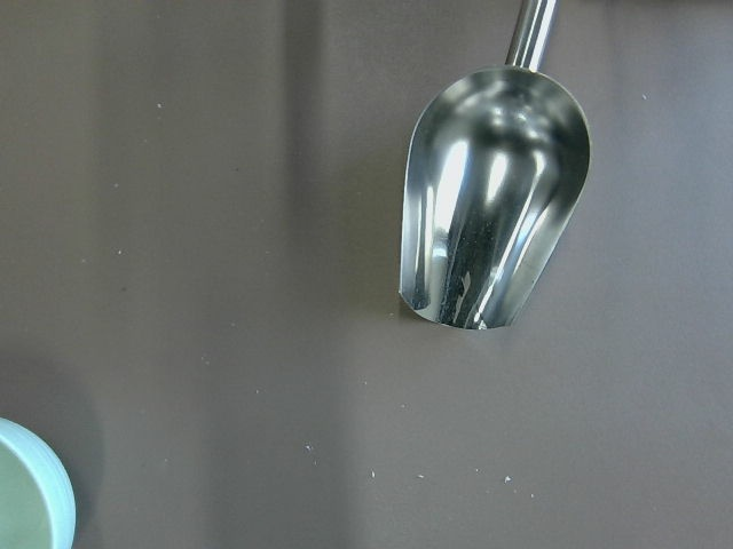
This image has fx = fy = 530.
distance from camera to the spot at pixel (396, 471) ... 0.323 m
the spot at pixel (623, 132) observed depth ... 0.322 m
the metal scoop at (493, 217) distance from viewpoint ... 0.302 m
